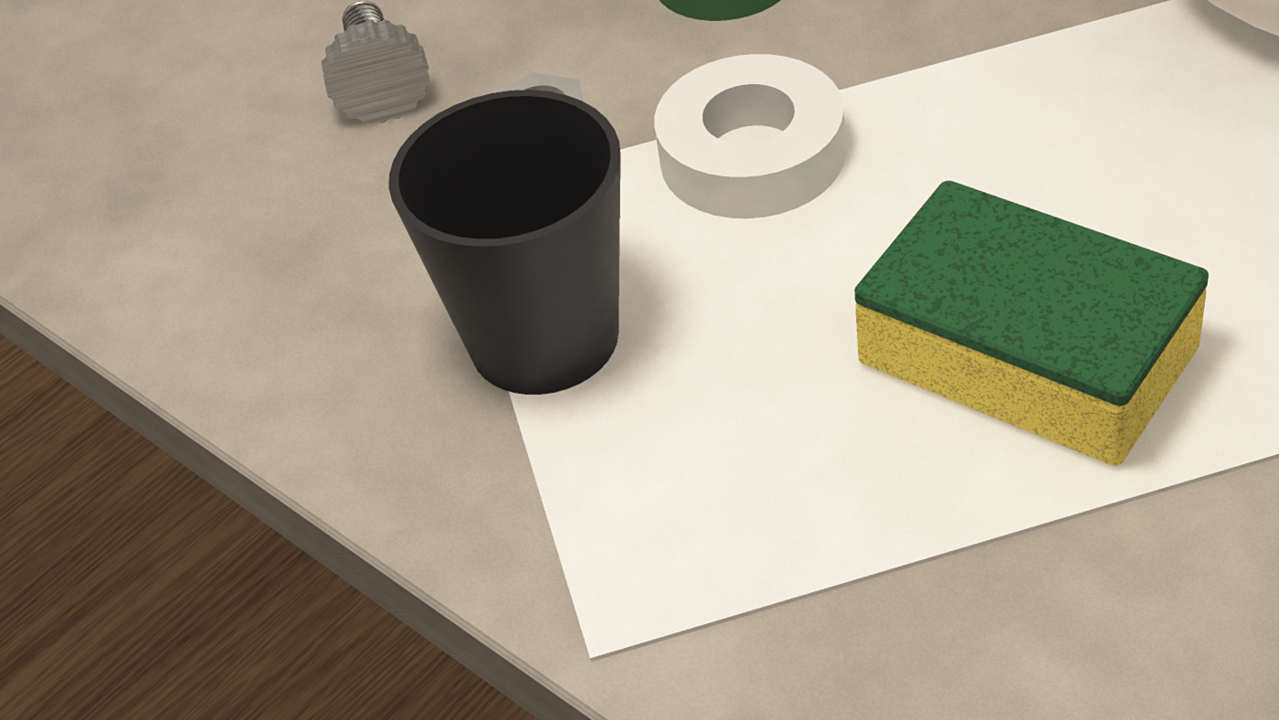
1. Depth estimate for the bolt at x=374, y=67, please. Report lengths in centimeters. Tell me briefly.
It's about 69.4 cm away.
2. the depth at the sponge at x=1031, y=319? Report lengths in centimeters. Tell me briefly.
I'd say 55.6 cm.
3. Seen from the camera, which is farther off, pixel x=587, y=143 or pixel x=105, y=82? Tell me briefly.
Pixel x=105, y=82 lies farther out.
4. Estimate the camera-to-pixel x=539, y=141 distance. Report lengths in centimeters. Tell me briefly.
About 59.8 cm.
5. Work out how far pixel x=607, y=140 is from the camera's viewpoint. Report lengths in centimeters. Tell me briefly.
It's 57.1 cm away.
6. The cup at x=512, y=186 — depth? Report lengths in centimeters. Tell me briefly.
It's 61.0 cm away.
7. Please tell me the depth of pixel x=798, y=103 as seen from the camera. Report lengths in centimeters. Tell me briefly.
65.8 cm from the camera.
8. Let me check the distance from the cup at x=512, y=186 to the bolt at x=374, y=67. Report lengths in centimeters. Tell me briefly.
It's about 11.3 cm.
